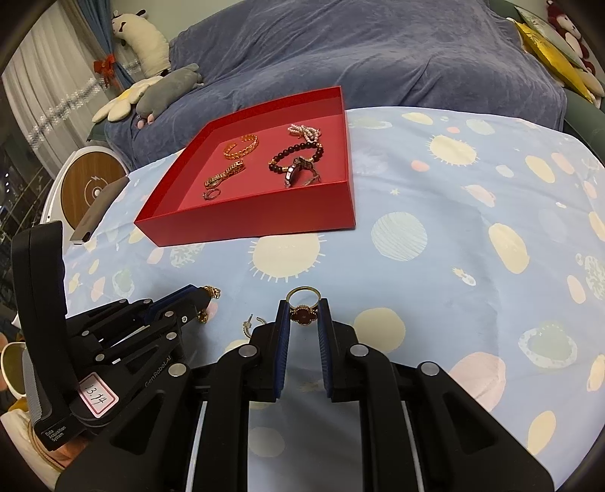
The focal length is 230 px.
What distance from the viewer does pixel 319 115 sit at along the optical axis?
0.33 meters

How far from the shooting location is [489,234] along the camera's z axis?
0.15 metres

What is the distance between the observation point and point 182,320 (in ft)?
0.48

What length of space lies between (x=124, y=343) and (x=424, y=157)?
31.3cm

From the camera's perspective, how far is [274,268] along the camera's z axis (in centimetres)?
18.9

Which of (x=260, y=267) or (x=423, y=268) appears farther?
(x=260, y=267)

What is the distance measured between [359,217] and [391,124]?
182mm

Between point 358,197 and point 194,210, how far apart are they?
5.92 inches

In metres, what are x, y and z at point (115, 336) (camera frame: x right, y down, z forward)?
(-0.140, 0.068, 0.122)

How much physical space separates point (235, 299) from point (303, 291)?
58mm

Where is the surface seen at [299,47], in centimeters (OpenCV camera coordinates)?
(-1.4, -92.0, 78.8)

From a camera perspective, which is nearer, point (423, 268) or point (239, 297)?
point (423, 268)

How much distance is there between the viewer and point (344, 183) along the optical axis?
0.15m

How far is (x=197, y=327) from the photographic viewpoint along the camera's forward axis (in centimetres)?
17.3

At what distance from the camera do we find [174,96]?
906mm

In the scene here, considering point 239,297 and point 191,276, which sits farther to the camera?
point 191,276

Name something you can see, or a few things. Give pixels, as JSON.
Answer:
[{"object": "gold ring", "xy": [302, 308]}]

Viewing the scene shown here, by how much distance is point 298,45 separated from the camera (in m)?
0.78
